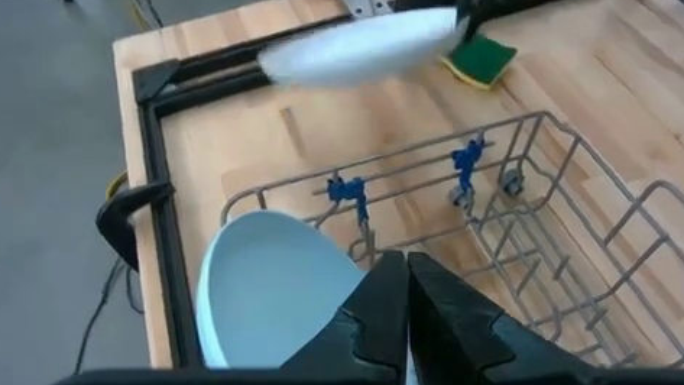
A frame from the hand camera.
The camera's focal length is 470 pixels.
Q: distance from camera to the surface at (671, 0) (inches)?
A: Looks like 24.6 in.
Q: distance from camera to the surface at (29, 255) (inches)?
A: Looks like 57.5 in.
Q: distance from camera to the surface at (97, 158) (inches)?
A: Looks like 65.0 in.
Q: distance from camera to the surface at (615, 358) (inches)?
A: Looks like 14.7 in.
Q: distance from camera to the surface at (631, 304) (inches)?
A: Looks like 15.7 in.
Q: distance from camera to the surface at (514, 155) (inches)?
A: Looks like 19.7 in.
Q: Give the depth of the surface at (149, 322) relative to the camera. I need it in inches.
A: 16.7 in from the camera.
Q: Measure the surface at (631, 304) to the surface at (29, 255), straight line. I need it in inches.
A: Looks like 63.2 in.
